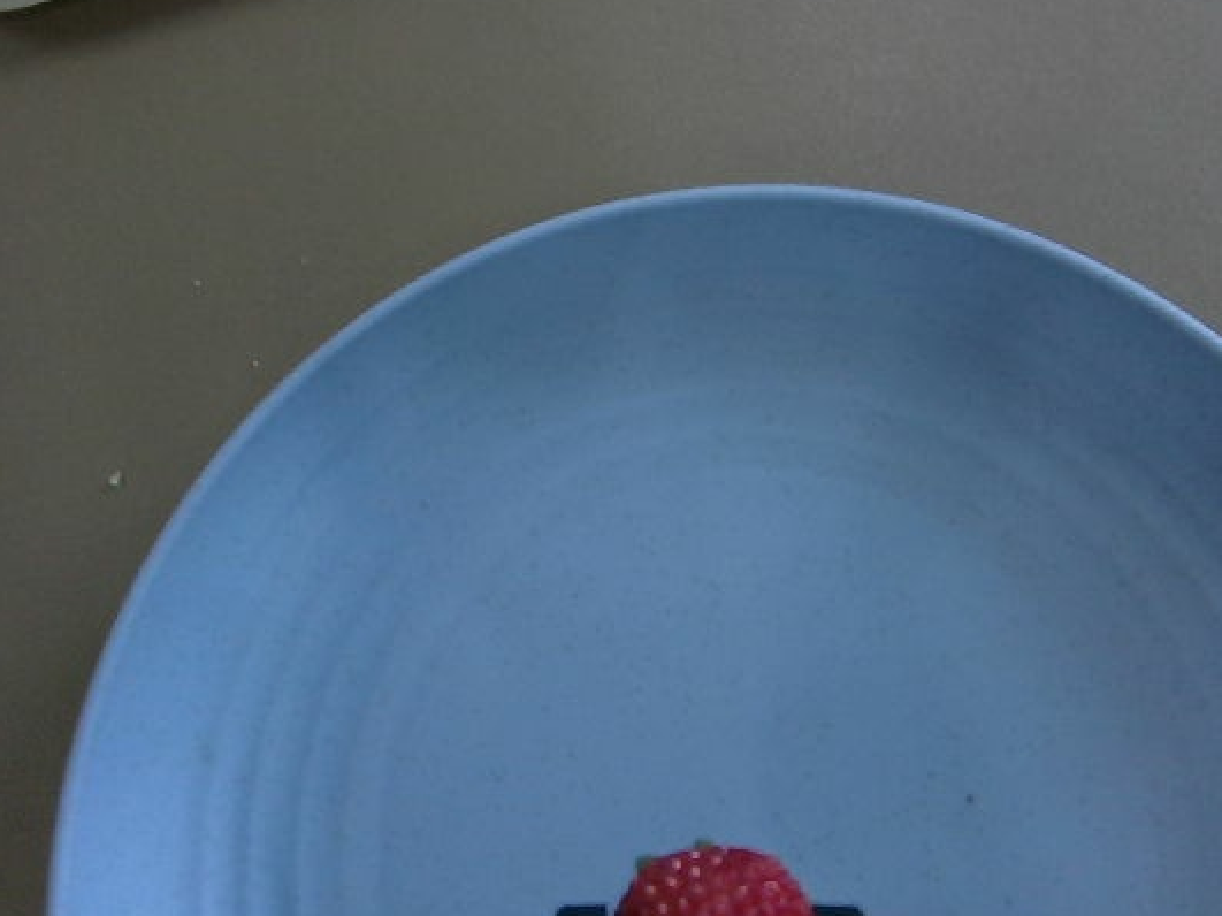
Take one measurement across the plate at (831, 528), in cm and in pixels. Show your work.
True size: about 11.2 cm
Edge pixels: (700, 192), (700, 834)
Size in pixels = 834 - 192 = 642 px
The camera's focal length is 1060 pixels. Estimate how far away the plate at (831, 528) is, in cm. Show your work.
Depth = focal length * true size / size in pixels = 1060 * 11.2 / 642 = 18.5 cm
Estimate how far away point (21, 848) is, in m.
0.200
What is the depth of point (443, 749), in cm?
19.4
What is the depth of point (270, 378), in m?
0.219
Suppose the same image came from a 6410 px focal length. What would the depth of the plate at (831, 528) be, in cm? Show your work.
Depth = focal length * true size / size in pixels = 6410 * 11.2 / 642 = 111.8 cm
